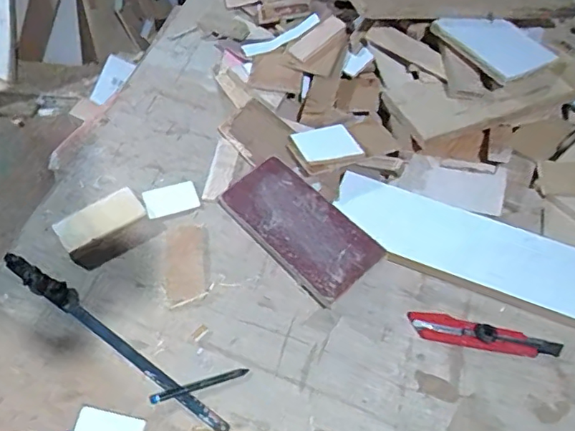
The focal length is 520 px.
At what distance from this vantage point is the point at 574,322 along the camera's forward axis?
592 millimetres

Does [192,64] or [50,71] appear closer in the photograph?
[192,64]

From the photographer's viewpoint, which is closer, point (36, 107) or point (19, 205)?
point (19, 205)

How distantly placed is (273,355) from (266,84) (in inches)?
14.97

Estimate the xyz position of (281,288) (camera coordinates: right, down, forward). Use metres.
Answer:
(-0.008, 0.084, 0.600)

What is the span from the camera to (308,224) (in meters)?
0.60

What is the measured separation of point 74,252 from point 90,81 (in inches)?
48.29

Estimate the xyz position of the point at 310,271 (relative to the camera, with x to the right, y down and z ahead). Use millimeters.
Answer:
(25, 62, 573)

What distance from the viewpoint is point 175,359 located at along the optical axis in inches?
21.52

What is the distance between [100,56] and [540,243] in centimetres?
150.4

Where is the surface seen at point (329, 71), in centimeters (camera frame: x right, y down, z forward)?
(5.9, -20.1, 73.1)

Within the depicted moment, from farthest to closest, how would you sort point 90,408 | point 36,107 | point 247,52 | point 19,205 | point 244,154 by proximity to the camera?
point 36,107 → point 19,205 → point 247,52 → point 244,154 → point 90,408

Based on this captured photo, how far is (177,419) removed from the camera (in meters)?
0.51

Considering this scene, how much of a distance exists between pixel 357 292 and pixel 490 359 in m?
0.16

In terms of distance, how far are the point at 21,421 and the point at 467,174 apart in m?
0.57

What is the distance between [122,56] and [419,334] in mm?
1421

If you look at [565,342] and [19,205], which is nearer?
[565,342]

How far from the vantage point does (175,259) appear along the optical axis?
607 mm

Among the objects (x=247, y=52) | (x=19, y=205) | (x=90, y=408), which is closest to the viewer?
(x=90, y=408)

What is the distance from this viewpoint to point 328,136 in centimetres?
66.9

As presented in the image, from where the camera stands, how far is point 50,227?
616 millimetres

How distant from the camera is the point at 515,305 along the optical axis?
0.59 m

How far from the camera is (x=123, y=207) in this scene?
2.056 ft
